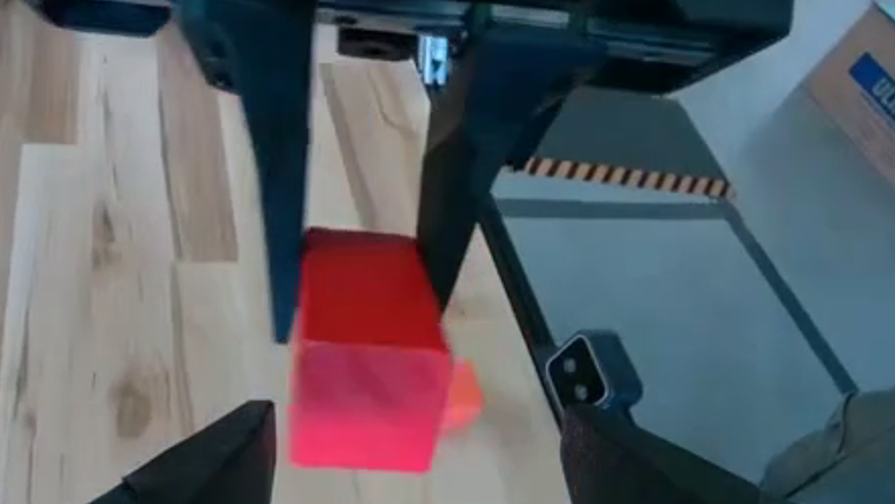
Q: If I want the fingers aimed exactly at the red block seen at (374, 358), how do I shift them without going forward?
A: Lining the jaws up with the red block seen at (374, 358) requires a translation of 1.0 cm to the left and 0.9 cm up.
Q: Please estimate how far the red block seen at (374, 358) lies ahead of the gripper tips along its pointing axis.
A: In the gripper's forward direction, the gap from the tips to the red block seen at (374, 358) measures 1.2 cm.
